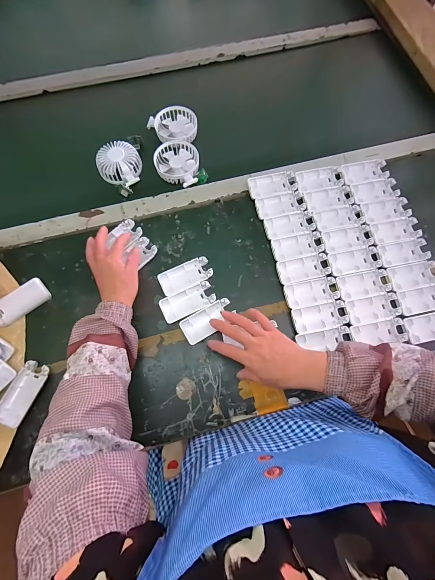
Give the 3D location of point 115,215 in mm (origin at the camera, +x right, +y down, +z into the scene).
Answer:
(-197, -143, 549)

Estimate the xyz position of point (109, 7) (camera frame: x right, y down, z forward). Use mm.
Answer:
(-313, -819, 824)

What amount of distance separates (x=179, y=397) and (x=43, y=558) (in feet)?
0.82

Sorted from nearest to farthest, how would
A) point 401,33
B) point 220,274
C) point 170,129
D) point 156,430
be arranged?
point 156,430, point 220,274, point 170,129, point 401,33

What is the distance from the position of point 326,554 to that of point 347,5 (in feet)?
4.27

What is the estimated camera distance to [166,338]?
48.9 centimetres

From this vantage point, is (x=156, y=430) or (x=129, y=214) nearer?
(x=156, y=430)

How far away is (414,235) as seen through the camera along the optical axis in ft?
1.76

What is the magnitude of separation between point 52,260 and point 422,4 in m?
1.03

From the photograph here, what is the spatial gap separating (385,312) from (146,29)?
105.8 centimetres

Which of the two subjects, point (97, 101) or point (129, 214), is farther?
point (97, 101)

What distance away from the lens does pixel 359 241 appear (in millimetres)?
539

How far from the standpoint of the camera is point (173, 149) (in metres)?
0.59

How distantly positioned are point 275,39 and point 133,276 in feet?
2.25

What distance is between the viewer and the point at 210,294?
0.51 m

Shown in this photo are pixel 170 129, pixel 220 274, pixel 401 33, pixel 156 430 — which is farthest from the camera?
pixel 401 33

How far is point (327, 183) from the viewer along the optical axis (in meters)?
0.57

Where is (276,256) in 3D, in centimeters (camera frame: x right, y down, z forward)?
(10.9, -6.3, 52.3)

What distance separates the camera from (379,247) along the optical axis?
1.735 ft

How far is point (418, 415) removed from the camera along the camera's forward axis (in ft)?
1.12

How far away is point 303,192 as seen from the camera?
0.56m

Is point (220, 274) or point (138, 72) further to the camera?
point (138, 72)

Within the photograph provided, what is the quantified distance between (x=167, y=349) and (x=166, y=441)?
14.2 cm
